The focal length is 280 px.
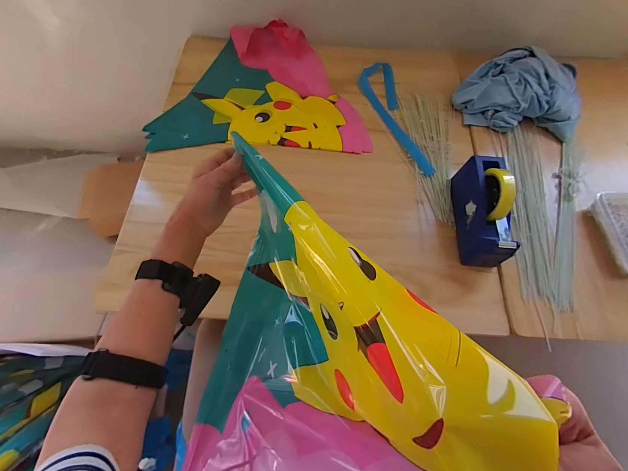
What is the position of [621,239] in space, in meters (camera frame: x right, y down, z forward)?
(0.600, 0.008, 0.547)

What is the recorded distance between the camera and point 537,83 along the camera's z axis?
66.9 centimetres

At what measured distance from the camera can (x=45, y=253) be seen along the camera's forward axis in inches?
47.61

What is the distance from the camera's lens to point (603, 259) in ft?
1.846

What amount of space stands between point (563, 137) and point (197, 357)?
97.5 cm

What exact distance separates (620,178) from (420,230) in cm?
48.3

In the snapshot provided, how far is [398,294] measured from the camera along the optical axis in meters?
0.237

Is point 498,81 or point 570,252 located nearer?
point 570,252

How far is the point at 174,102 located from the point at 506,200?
78.7 cm

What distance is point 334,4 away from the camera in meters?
1.078

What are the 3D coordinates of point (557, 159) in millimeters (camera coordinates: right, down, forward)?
(574, -179, 663)

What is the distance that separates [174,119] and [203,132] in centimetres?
8.4

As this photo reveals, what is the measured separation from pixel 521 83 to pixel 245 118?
0.677m

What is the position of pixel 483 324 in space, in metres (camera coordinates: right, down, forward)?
(0.316, 0.166, 0.523)

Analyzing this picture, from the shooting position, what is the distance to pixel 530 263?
0.559m

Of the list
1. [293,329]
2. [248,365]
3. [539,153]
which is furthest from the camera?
[539,153]

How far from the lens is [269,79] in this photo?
0.746m

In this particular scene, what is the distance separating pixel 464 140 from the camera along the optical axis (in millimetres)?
683

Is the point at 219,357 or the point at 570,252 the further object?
the point at 570,252

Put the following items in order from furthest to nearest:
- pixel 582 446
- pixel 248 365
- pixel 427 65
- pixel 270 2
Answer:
pixel 270 2 > pixel 427 65 > pixel 248 365 > pixel 582 446

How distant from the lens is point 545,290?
1.776 feet

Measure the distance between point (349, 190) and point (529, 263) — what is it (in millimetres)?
386

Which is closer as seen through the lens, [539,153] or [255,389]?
[255,389]
